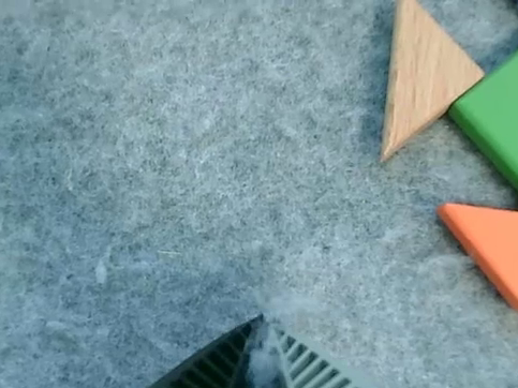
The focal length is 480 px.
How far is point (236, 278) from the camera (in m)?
0.136
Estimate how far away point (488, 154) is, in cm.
12.8
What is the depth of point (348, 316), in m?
0.132
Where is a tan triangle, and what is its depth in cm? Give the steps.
Pixel: (424, 69)
Endpoints: (388, 79), (468, 88)
Size in the image = sqrt((468 - 388)**2 + (88 - 79)**2) = 81 px
Physical size ~ 2.0 cm
Depth = focal length * physical size / size in the image = 480 * 2.0 / 81 = 11.9 cm
